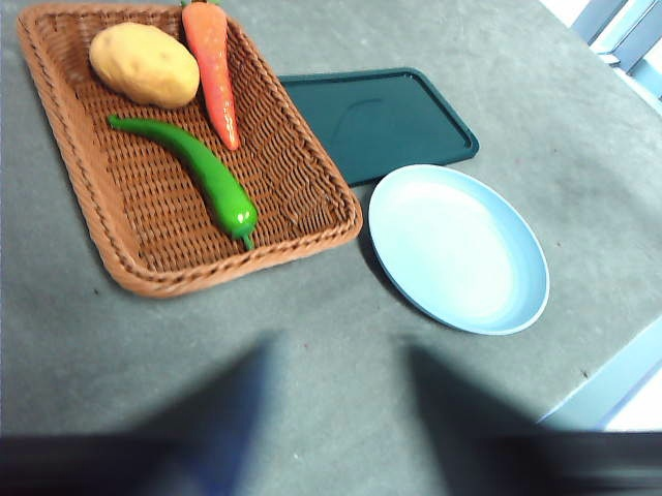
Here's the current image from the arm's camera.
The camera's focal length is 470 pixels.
Which object lies further away from the lens, the wicker basket at pixel (x=77, y=184) or the carrot at pixel (x=212, y=68)? Answer in a sentence. Seen from the camera, of the wicker basket at pixel (x=77, y=184) and the carrot at pixel (x=212, y=68) the further one is the carrot.
farther from camera: the surface at (x=595, y=83) or the surface at (x=309, y=301)? Answer in a sentence. When the surface at (x=595, y=83) and the surface at (x=309, y=301) are compared by camera distance, the farther is the surface at (x=595, y=83).
how far away is the wicker basket at pixel (x=77, y=184) from the surface at (x=426, y=133)
Reply in plain English. Straight-line distance, the surface at (x=426, y=133) to the wicker basket at pixel (x=77, y=184): 40.3 centimeters.
Depth reading at the surface at (x=375, y=284)? Answer in a sentence. The estimated depth of the surface at (x=375, y=284) from the camera is 43.0 centimeters.
the surface at (x=562, y=247) further than 20 centimeters from cam Yes
How far back from the lens is the surface at (x=208, y=197)? Answer in a sentence. Relative to the camera, the surface at (x=208, y=197) sits at a depth of 38.8 centimeters.
Please estimate how far the surface at (x=56, y=344) lies from the surface at (x=595, y=83). Answer in a sentence. The direct distance between the surface at (x=56, y=344) and the surface at (x=595, y=83) works out to 91.4 centimeters.
